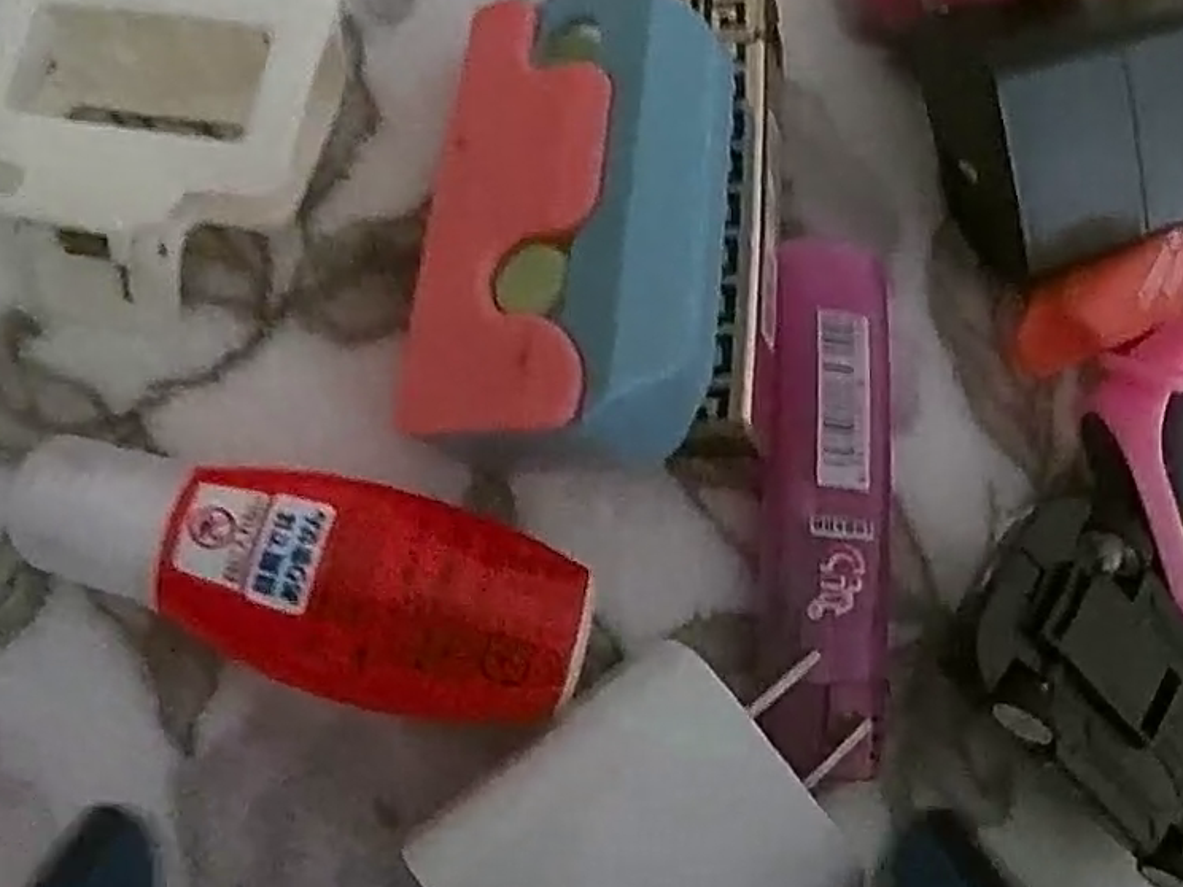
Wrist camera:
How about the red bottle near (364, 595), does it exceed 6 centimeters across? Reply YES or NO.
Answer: NO.
